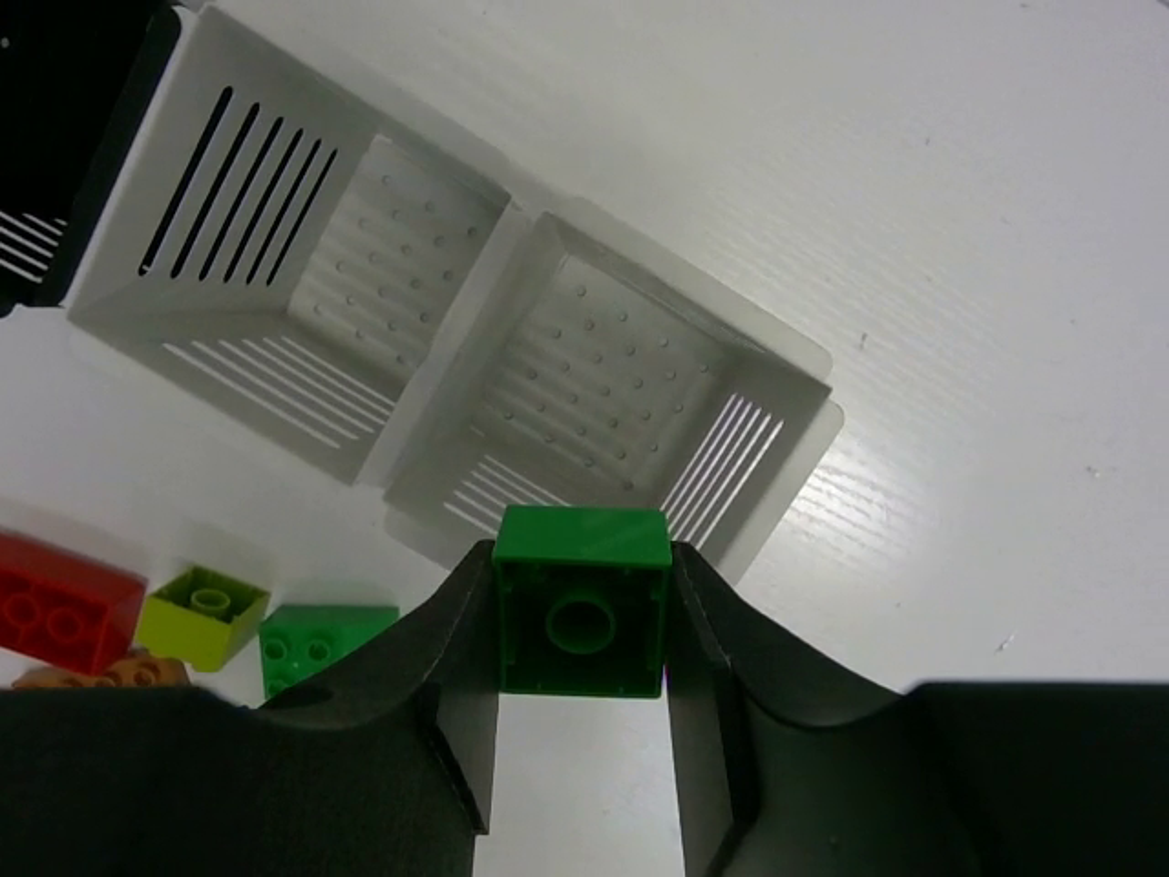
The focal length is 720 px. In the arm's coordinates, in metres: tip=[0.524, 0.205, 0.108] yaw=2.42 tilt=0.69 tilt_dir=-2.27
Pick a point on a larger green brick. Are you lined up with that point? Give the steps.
Larger green brick: at (305, 640)
Where the gripper would land if it went straight down: (584, 551)
Gap right in the picture ≈ -0.106 m
Gap up in the picture ≈ -0.067 m
Picture right, in the arm's axes = (cos(yaw), sin(yaw)) = (cos(2.42), sin(2.42)) = (-0.751, 0.661)
Picture up, in the arm's axes = (-sin(yaw), cos(yaw)) = (-0.661, -0.751)
Move = gap right * picture right + gap up * picture up = -0.106 * (-0.751, 0.661) + (-0.067) * (-0.661, -0.751) = (0.124, -0.020) m
New position = tip + move = (0.524, 0.205) + (0.124, -0.020) = (0.648, 0.185) m
Distance to move = sqrt(0.124^2 + (-0.020)^2) = 0.126 m
Lined up (within 0.02 m)? 0.126 >= 0.02, so no
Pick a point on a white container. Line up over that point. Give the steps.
White container: at (315, 254)
Where the gripper would land if it went straight down: (584, 551)
Gap right in the picture ≈ -0.098 m
Gap up in the picture ≈ 0.072 m
Picture right, in the arm's axes = (cos(yaw), sin(yaw)) = (cos(2.42), sin(2.42)) = (-0.751, 0.661)
Picture up, in the arm's axes = (-sin(yaw), cos(yaw)) = (-0.661, -0.751)
Move = gap right * picture right + gap up * picture up = -0.098 * (-0.751, 0.661) + 0.072 * (-0.661, -0.751) = (0.026, -0.119) m
New position = tip + move = (0.524, 0.205) + (0.026, -0.119) = (0.550, 0.086) m
Distance to move = sqrt(0.026^2 + (-0.119)^2) = 0.122 m
Lined up to begin with (within 0.02 m)? 0.122 >= 0.02, so no
